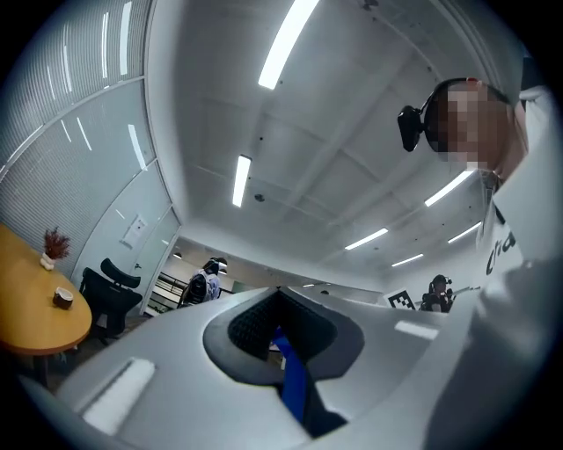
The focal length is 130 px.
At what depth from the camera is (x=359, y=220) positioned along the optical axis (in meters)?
3.499

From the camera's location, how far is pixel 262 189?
3372mm

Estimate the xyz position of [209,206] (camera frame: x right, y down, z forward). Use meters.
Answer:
(-2.038, -0.437, 3.709)

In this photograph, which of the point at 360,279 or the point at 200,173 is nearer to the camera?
the point at 200,173

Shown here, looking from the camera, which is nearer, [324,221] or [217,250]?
[217,250]

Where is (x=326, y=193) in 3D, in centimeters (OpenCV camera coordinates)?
(119.8, -68.4, 310.9)

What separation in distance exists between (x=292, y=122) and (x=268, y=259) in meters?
3.296

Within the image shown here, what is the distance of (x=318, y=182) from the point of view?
2.925 metres

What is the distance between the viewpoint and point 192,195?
3.116 m

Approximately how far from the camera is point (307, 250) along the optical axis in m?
4.218

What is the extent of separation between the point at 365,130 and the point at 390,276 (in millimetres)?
6272

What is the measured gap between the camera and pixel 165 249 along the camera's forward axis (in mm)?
2562

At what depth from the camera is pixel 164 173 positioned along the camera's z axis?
5.753 feet

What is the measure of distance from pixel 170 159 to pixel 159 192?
1.965 ft

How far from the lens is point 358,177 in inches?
101.40

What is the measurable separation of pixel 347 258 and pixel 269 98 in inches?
208.95

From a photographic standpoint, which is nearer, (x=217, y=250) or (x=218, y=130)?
(x=218, y=130)

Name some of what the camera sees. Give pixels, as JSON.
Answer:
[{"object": "thin blue strip", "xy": [296, 387]}]
